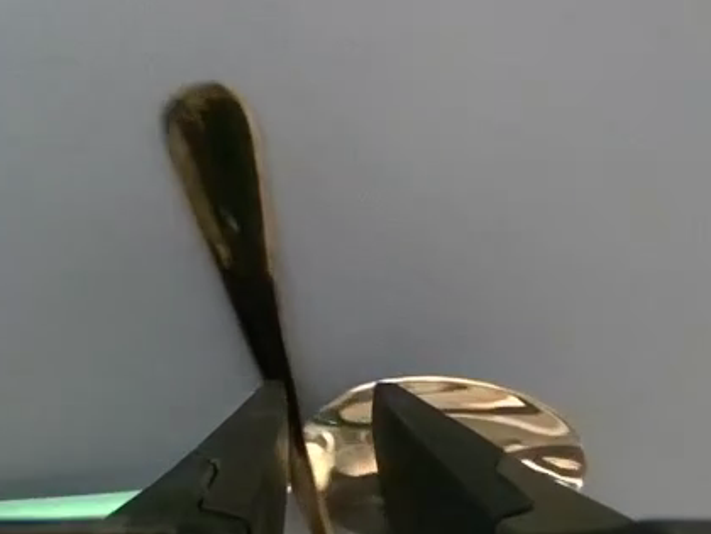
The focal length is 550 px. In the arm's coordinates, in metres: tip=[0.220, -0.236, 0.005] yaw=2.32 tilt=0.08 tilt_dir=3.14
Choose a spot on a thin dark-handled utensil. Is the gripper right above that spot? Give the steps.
Thin dark-handled utensil: at (229, 209)
Spot straight below the gripper: (325, 377)
Error right in the picture ~ -0.020 m
Error up in the picture ~ 0.037 m
Picture right, in the arm's axes = (cos(yaw), sin(yaw)) = (cos(2.32), sin(2.32)) = (-0.681, 0.732)
Picture up, in the arm's axes = (-sin(yaw), cos(yaw)) = (-0.732, -0.681)
Move = error right * picture right + error up * picture up = -0.020 * (-0.681, 0.732) + 0.037 * (-0.732, -0.681) = (-0.013, -0.040) m
Target = tip + move = (0.220, -0.236) + (-0.013, -0.040) = (0.207, -0.276) m
Length of the move = sqrt((-0.013)**2 + (-0.040)**2) = 0.042 m
Lined up (within 0.02 m)? 0.042 >= 0.02, so no
